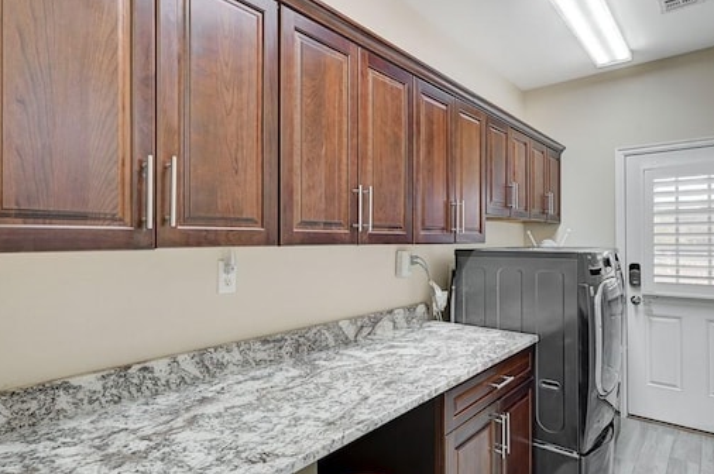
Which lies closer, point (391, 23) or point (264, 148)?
point (264, 148)

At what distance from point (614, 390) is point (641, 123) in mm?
2131

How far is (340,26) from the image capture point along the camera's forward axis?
5.29 ft

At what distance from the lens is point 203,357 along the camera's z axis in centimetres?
152

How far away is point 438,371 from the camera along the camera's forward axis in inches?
66.1

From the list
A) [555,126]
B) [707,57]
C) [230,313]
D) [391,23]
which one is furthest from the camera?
[555,126]

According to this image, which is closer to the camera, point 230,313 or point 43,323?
point 43,323

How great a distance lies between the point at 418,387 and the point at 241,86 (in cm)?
111

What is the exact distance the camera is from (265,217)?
134 cm

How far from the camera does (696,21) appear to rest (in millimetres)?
2816

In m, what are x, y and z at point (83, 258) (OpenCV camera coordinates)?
(-0.78, 0.06, 1.26)

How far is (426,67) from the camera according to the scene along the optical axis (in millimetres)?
2061

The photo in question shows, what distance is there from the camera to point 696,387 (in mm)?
3195

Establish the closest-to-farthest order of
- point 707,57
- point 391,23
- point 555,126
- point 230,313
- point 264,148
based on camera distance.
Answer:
1. point 264,148
2. point 230,313
3. point 391,23
4. point 707,57
5. point 555,126

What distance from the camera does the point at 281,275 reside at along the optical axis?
184 cm

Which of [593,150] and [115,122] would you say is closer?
[115,122]

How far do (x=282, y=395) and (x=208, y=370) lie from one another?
1.02 ft

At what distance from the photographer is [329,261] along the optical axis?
81.5 inches

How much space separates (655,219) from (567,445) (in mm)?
2031

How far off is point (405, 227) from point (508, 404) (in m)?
0.95

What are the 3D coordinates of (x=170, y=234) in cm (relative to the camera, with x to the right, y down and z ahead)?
(-47, 0, 110)

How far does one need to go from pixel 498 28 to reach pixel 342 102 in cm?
183

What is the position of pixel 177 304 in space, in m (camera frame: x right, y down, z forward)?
(-0.61, 0.23, 1.48)
